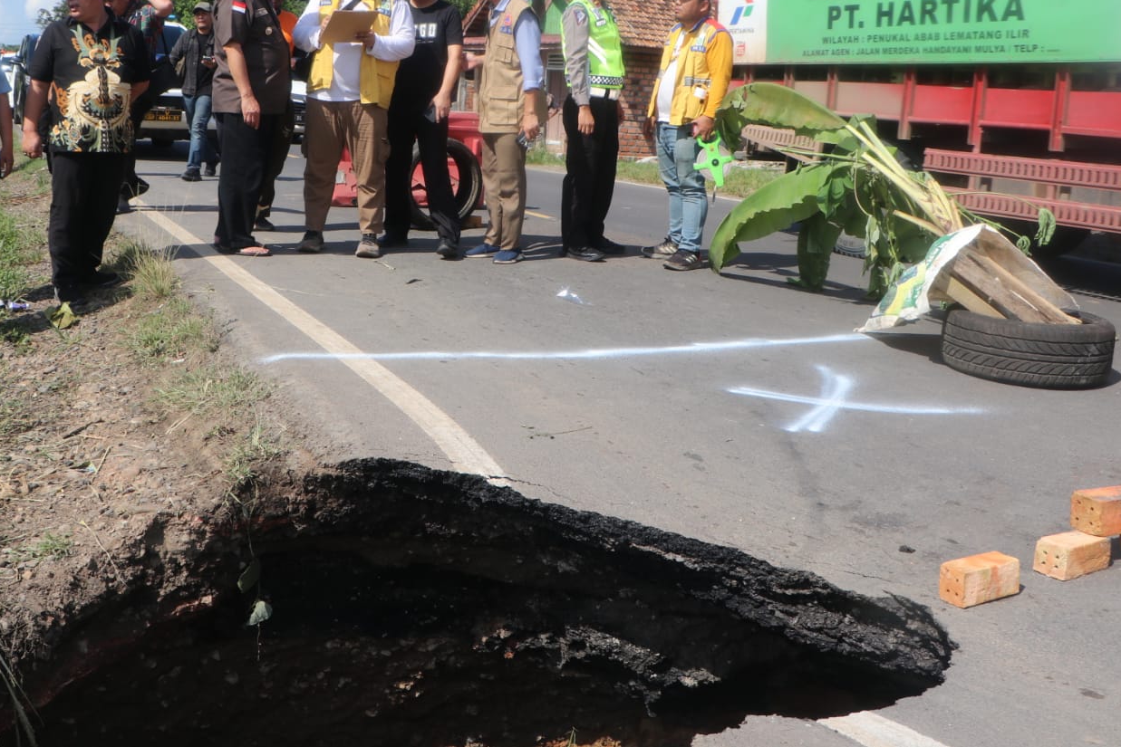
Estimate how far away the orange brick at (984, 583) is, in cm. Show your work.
Opposite edges: (938, 589), (1020, 570)
Real span ≈ 23.3 cm
Apparent span = √((1020 − 938)² + (589 − 570)²) = 84 px
Focal length ≈ 1100 px
Depth = focal length × real span / apparent span = 1100 × 23.3 / 84 = 305.1 cm
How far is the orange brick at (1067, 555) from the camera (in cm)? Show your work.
Opposite edges: (1033, 557), (1110, 556)
Real span ≈ 22.9 cm
Apparent span = √((1110 − 1033)² + (557 − 556)²) = 77 px
Depth = focal length × real span / apparent span = 1100 × 22.9 / 77 = 327.1 cm
